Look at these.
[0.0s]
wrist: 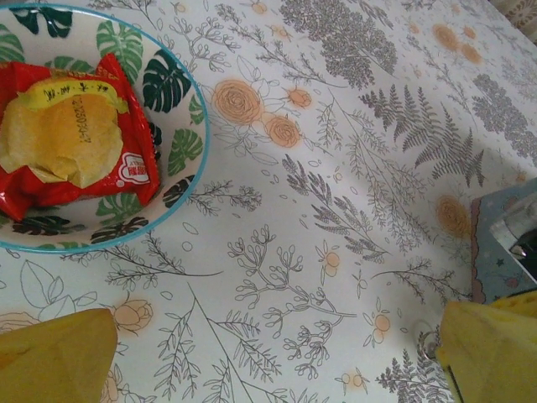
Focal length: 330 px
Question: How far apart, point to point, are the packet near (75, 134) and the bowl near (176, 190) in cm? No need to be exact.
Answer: 5 centimeters

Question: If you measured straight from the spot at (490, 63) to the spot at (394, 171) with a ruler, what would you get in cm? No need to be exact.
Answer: 26 centimeters

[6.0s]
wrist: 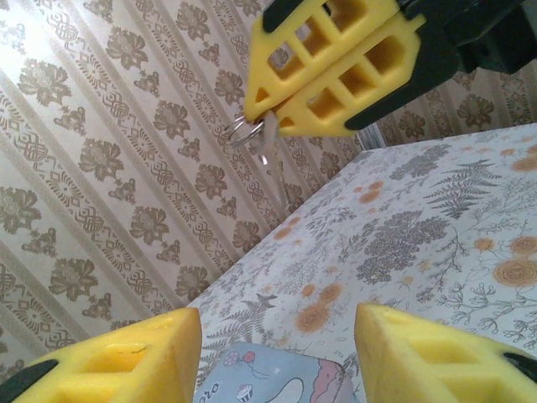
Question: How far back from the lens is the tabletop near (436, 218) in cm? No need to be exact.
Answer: 45 centimeters

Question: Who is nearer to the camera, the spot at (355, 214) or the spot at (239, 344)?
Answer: the spot at (239, 344)

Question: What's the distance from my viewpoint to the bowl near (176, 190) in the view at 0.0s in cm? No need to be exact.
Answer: 16 centimeters

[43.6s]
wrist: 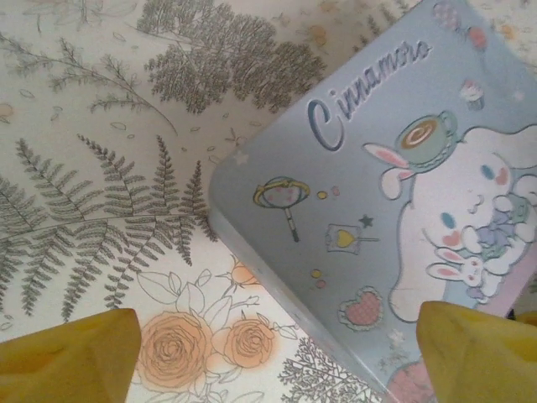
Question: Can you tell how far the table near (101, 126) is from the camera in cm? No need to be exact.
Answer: 19 centimeters

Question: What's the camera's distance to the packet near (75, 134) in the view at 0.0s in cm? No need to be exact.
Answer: 15 centimeters

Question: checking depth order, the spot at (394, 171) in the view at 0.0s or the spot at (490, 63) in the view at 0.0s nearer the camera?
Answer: the spot at (394, 171) in the view at 0.0s

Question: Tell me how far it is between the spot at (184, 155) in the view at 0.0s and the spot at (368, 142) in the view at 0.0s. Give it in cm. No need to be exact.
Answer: 18 centimeters

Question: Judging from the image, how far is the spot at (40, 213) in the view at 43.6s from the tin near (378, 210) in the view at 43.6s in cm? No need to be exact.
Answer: 17 centimeters

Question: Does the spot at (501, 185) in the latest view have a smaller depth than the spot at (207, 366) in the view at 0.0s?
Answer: yes

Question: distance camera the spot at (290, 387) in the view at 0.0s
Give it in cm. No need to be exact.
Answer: 20 centimeters

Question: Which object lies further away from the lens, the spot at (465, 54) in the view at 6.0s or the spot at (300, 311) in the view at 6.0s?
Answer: the spot at (300, 311) in the view at 6.0s

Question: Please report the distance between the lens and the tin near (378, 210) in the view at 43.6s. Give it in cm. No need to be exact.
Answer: 13 centimeters

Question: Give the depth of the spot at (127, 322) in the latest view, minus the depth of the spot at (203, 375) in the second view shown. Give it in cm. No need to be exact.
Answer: -32 centimeters

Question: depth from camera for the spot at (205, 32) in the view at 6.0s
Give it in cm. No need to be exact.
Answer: 64 centimeters

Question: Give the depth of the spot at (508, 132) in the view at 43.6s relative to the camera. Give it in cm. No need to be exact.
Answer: 16 centimeters

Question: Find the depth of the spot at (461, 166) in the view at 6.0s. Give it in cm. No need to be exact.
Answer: 53 centimeters

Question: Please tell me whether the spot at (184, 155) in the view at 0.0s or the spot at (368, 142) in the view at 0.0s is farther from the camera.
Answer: the spot at (368, 142) in the view at 0.0s

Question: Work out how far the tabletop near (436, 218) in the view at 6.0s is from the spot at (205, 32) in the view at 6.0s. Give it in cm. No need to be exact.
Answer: 53 centimeters

